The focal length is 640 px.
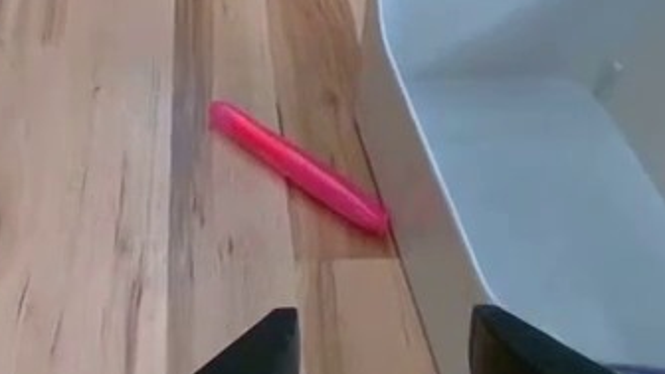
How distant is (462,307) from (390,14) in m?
0.143

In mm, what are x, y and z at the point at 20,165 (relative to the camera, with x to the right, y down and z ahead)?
(-116, -8, 238)

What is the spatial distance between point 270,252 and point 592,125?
0.168m

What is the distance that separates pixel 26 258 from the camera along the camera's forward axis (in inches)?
8.40

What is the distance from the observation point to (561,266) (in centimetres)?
24.3

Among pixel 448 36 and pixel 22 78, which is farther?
pixel 448 36

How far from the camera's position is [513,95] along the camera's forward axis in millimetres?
305

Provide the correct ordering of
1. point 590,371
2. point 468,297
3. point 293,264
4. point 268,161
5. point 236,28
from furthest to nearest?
1. point 236,28
2. point 268,161
3. point 293,264
4. point 468,297
5. point 590,371

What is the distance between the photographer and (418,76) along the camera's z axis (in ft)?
0.983

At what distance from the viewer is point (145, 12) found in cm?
30.6

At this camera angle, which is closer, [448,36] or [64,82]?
[64,82]

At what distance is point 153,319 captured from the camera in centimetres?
20.6

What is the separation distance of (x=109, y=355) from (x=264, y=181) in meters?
0.089

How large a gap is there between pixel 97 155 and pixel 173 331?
8.2cm

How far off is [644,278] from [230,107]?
0.176 meters

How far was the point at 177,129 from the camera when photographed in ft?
0.860

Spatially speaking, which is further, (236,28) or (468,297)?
(236,28)

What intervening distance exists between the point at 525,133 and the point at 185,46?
0.159 metres

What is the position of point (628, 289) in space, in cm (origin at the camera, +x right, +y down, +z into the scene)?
(11.2, 3.9, 23.9)

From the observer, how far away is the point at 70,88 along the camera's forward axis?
26.7 cm

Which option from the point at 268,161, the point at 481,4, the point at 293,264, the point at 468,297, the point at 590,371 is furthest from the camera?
the point at 481,4

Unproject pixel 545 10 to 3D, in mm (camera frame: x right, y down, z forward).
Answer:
(99, -82, 301)

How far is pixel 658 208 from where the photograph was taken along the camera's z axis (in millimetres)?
271
